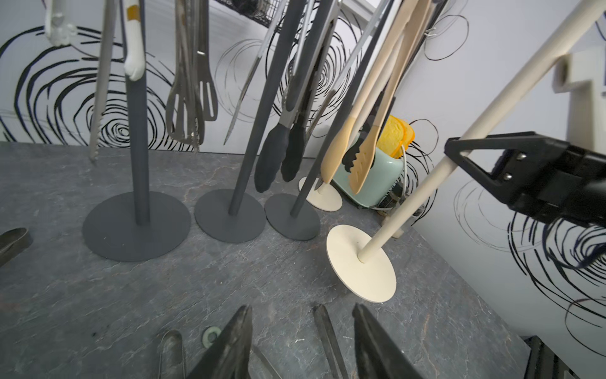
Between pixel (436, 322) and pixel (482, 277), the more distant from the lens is pixel (482, 277).
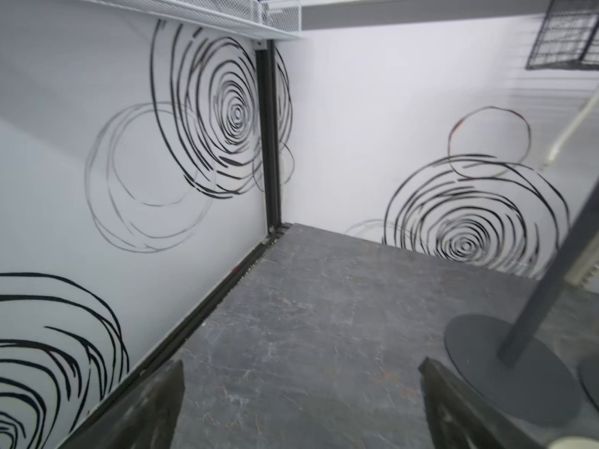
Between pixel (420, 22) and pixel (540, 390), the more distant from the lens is pixel (420, 22).
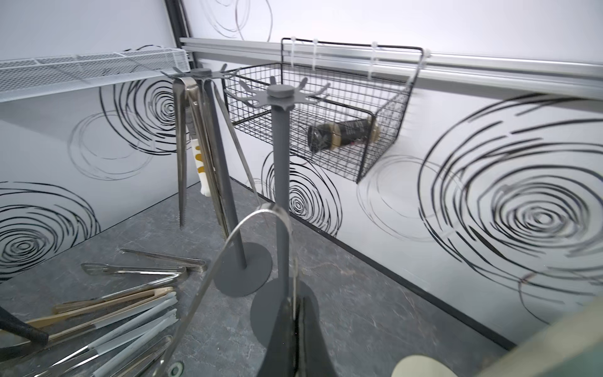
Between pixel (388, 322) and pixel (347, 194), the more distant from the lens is pixel (347, 194).
